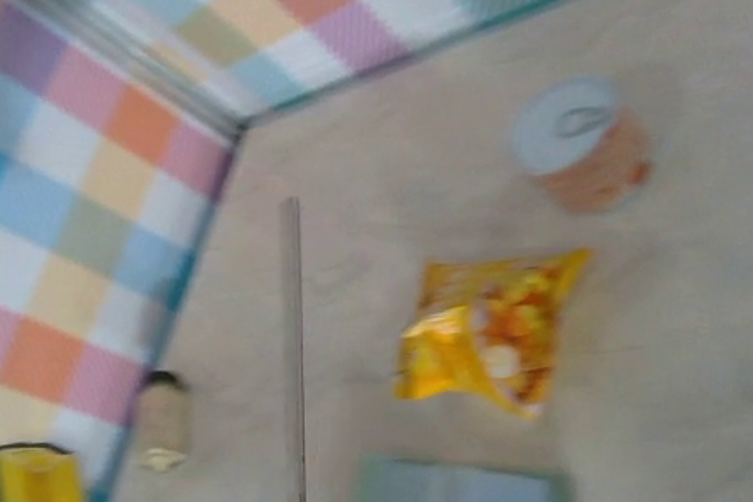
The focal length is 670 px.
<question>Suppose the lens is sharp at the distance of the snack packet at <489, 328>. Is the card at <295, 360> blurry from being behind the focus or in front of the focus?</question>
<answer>Behind the focus.</answer>
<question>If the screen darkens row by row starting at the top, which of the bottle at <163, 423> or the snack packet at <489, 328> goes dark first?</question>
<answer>The snack packet.</answer>
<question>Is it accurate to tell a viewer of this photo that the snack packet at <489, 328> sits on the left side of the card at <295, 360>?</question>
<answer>No.</answer>
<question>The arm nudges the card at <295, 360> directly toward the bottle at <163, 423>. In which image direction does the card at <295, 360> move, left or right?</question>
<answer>Left.</answer>
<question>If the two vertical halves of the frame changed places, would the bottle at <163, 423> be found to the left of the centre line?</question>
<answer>No.</answer>
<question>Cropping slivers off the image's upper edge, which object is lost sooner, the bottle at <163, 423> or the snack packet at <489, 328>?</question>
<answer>The snack packet.</answer>
